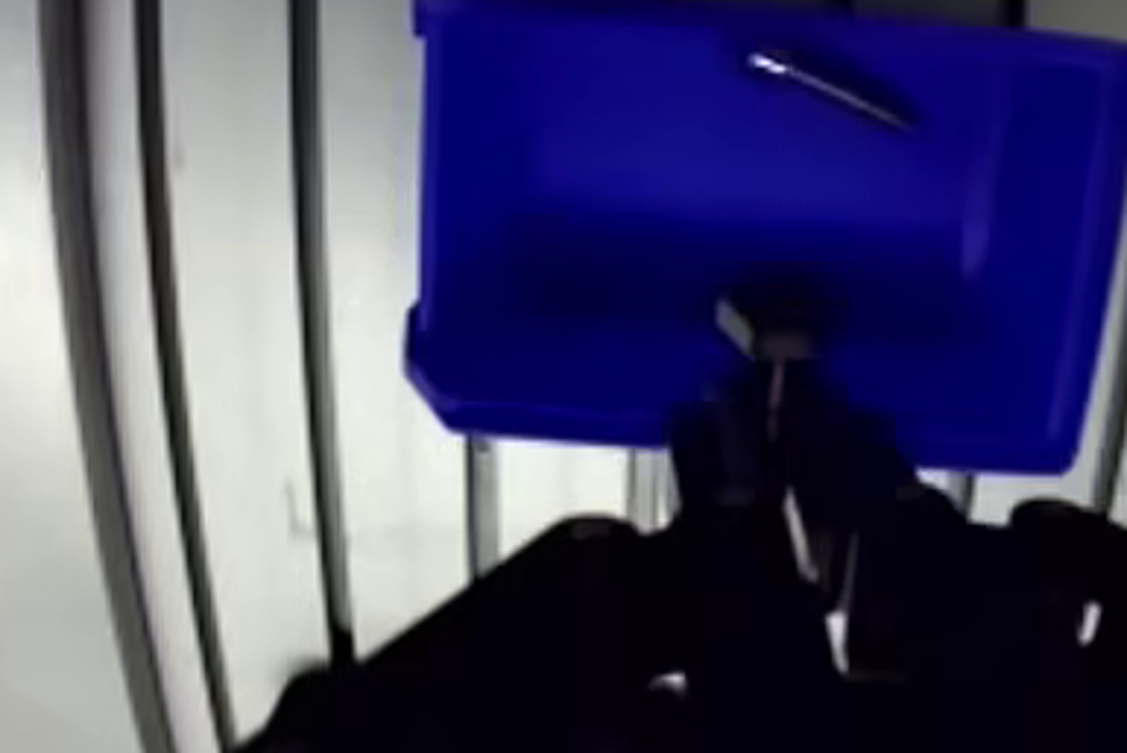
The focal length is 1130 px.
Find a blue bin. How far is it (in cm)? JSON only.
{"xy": [645, 174], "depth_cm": 31.0}
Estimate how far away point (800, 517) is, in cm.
15.4
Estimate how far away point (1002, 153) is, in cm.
29.3
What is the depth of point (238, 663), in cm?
37.2
